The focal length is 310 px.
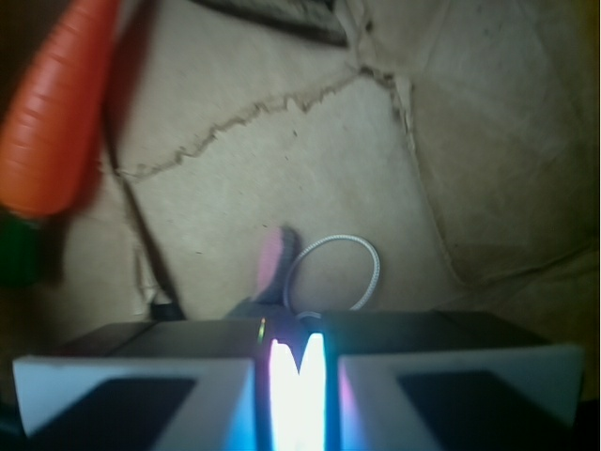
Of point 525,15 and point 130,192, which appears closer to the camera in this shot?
point 525,15

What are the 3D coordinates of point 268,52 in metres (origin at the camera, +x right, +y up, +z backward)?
(-0.007, 0.068, -0.116)

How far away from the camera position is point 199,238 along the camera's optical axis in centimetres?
13.3

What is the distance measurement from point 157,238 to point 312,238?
0.07 metres

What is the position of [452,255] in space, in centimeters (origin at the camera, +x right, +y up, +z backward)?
(6.1, -0.9, -11.2)

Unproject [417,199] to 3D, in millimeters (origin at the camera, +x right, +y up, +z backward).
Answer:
(49, 11, -115)

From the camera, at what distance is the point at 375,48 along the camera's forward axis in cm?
10.6

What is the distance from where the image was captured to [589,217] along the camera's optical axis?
0.10 meters

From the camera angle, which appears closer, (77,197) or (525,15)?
(525,15)

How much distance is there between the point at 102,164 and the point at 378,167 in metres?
0.12

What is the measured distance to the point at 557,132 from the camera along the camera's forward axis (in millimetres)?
99

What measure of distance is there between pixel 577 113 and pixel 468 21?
5.0 cm

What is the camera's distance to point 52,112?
107mm

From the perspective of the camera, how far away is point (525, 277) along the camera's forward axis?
0.343 ft

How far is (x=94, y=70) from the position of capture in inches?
4.32

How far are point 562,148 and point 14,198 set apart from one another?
0.21 meters

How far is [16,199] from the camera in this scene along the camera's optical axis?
11.6cm

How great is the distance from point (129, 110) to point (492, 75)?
14.3cm

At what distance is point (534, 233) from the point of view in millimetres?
103

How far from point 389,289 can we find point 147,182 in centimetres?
11.0
